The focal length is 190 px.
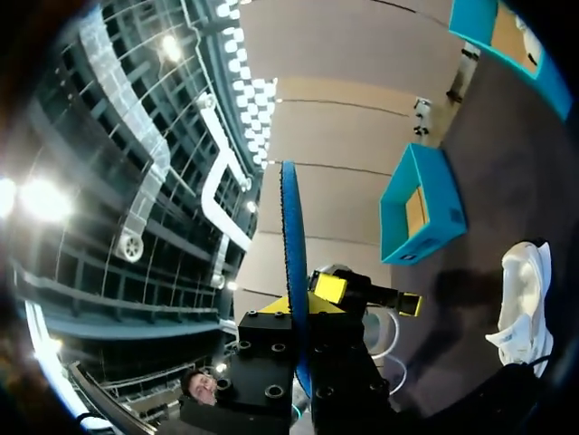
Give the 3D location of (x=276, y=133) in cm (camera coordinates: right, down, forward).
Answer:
(-30.1, -104.3, 204.5)

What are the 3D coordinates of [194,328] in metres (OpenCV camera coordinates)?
(-3.914, 3.845, 5.381)

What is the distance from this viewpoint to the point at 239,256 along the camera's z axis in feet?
25.907

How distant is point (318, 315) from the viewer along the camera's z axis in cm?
8.6

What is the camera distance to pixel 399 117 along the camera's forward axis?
1869mm

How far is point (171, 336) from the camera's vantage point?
423.4 cm

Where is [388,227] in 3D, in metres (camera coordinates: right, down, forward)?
(0.376, 0.017, 0.772)

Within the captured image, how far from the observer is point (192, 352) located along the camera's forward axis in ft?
16.771

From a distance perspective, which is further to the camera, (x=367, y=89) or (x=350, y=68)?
(x=367, y=89)

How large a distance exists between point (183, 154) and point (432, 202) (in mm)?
7079

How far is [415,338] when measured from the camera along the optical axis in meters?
0.512

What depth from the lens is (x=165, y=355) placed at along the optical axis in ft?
12.553

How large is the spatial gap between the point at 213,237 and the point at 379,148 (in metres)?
6.683

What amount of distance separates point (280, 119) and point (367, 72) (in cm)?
119.3

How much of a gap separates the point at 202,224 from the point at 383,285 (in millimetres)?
6803

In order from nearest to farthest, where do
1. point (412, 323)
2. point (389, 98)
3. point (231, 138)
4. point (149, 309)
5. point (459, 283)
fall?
point (459, 283)
point (412, 323)
point (389, 98)
point (149, 309)
point (231, 138)

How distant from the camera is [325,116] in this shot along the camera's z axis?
1.960 meters

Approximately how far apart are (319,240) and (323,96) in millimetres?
1703

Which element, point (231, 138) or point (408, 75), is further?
point (231, 138)

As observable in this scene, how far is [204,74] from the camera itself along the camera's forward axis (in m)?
4.403

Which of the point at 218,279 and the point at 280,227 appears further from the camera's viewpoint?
the point at 218,279

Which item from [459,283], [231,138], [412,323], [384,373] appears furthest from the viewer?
[231,138]

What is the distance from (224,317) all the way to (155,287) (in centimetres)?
345.0
